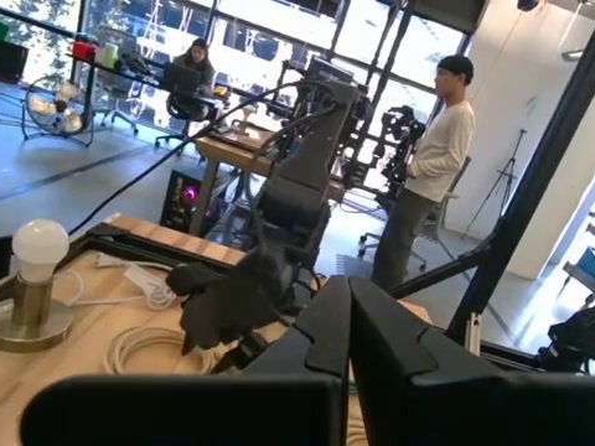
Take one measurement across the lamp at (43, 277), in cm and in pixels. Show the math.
Physical size ≈ 16.0 cm
Endpoints: (15, 352), (62, 227)
Apparent size = √((62 - 15)² + (352 - 227)²) = 134 px
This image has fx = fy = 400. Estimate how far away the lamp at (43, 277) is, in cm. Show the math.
Depth = focal length × physical size / apparent size = 400 × 16.0 / 134 = 47.8 cm
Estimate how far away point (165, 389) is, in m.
0.04
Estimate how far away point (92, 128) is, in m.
4.41
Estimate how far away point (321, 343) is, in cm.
6.8
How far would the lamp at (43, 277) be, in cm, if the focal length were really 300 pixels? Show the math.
Depth = focal length × physical size / apparent size = 300 × 16.0 / 134 = 35.8 cm
